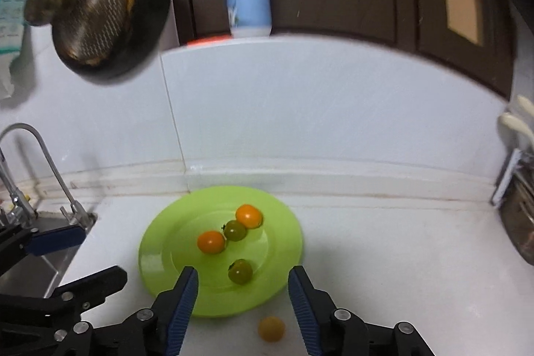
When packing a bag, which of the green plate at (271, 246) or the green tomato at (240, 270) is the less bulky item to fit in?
The green tomato
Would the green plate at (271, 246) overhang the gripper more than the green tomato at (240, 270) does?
Yes
